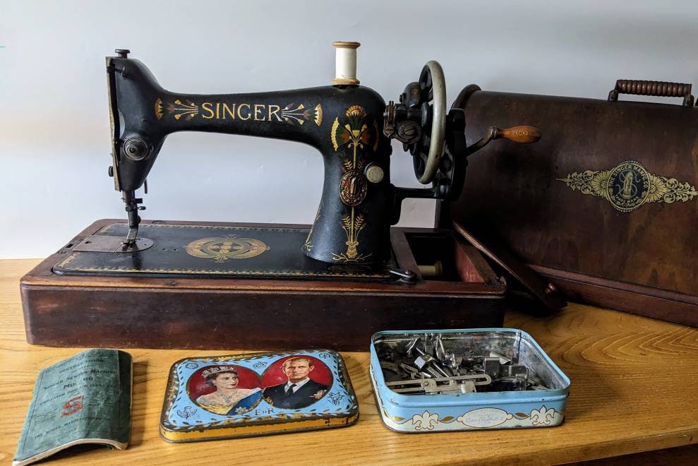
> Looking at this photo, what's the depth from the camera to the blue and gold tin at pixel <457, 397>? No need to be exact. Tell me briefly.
83 centimeters, roughly.
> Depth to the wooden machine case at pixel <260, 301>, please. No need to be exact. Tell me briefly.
Roughly 93 centimeters.
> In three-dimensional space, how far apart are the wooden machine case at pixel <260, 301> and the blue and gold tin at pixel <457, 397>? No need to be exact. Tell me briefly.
The distance is about 23 centimeters.
